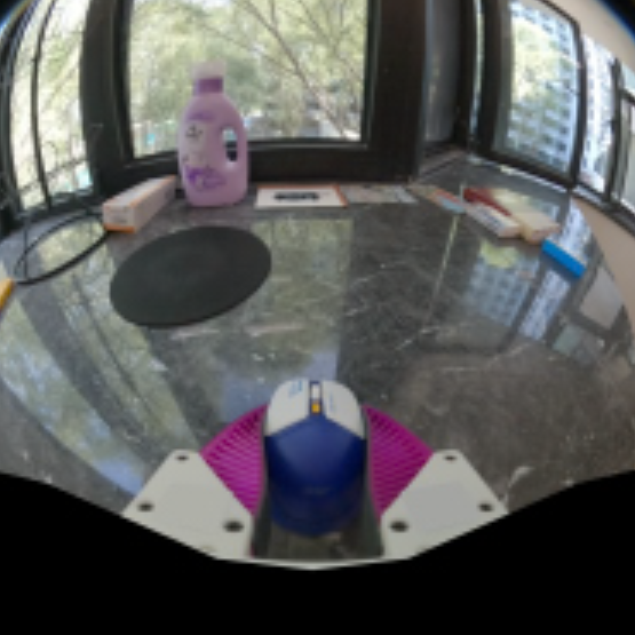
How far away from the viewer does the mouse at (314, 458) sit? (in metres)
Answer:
0.113
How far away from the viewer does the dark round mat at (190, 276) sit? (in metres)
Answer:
0.334
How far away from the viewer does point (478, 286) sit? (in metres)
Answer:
0.343
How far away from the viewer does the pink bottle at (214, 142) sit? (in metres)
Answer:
0.417
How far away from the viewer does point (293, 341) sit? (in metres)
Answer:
0.269
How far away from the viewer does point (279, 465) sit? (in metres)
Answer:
0.113
